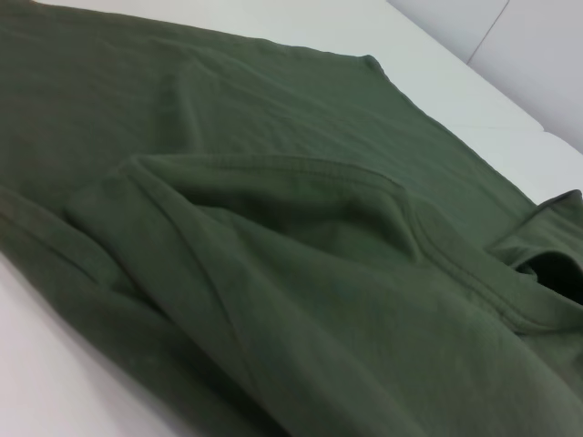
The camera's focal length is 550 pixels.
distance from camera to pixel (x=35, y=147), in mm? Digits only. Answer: 293
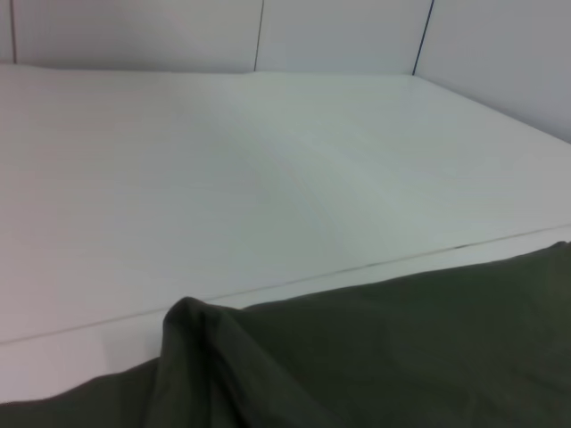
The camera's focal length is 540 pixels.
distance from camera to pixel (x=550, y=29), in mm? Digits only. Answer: 949
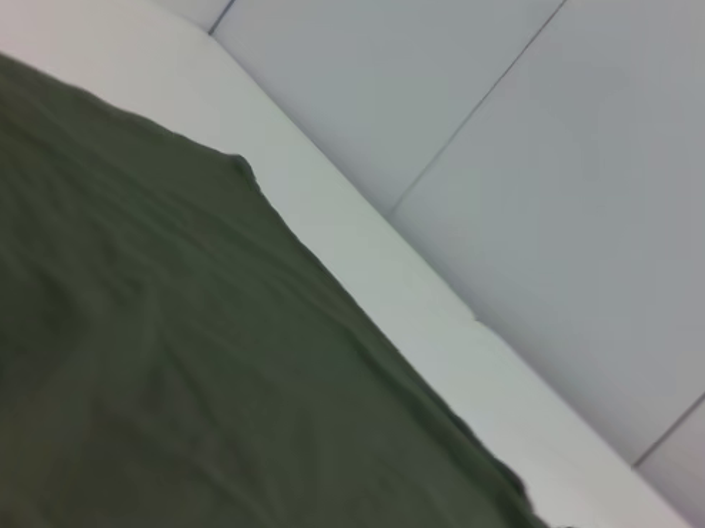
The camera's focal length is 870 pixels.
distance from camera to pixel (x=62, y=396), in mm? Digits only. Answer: 317
